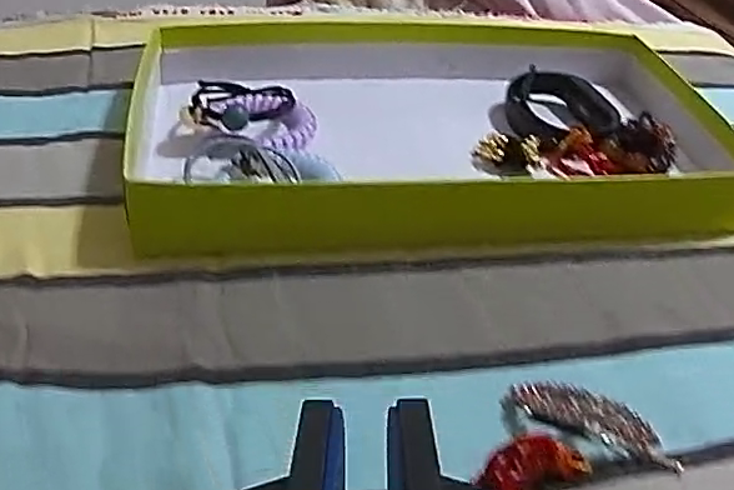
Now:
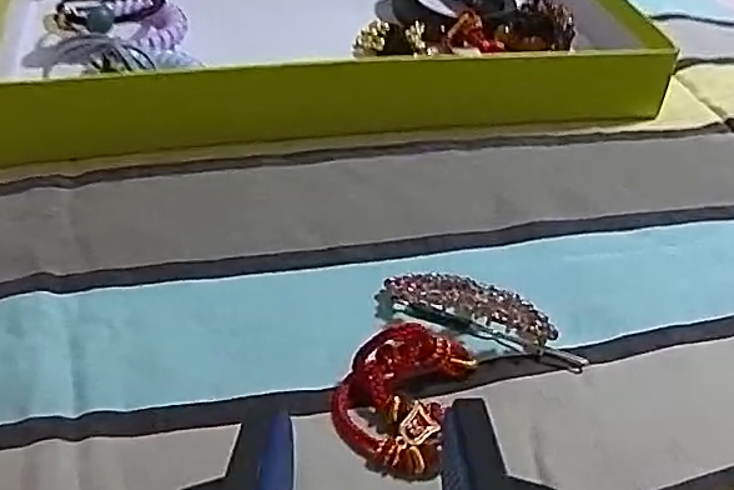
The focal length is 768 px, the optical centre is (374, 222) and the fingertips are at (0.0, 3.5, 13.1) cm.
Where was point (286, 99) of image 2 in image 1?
[415, 210]
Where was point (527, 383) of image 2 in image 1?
[632, 486]
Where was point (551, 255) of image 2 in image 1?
[653, 367]
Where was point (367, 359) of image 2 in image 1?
[498, 461]
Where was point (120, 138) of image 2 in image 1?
[260, 237]
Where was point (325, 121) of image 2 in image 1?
[450, 231]
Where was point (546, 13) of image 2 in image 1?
[651, 131]
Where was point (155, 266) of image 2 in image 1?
[301, 365]
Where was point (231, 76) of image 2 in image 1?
[367, 189]
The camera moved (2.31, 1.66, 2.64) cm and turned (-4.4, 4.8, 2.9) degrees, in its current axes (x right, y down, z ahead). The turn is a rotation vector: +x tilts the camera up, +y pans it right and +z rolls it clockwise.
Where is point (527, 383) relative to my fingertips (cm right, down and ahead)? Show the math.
In image 1: (632, 486)
Lens distortion: too large to triangulate
Depth ~ 20.7 cm
Right of the camera ~ 4.2 cm
Down from the camera ~ 4.5 cm
Offset = (right, down, depth) - fingertips = (4.2, 4.5, 20.7) - (0.0, 3.5, 13.1) = (4.2, 1.0, 7.6) cm
Between the fingers? no
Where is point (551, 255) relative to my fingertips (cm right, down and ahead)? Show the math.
In image 1: (653, 367)
Lens distortion: too large to triangulate
Depth ~ 24.8 cm
Right of the camera = (x - centre x) * depth / focal length = (551 - 374) * 24.8 / 768 = 5.7 cm
Down from the camera = (y - centre y) * depth / focal length = (255 - 222) * 24.8 / 768 = 1.1 cm
Offset = (right, down, depth) - fingertips = (5.7, 1.1, 24.8) - (0.0, 3.5, 13.1) = (5.7, -2.4, 11.7) cm
Between the fingers? no
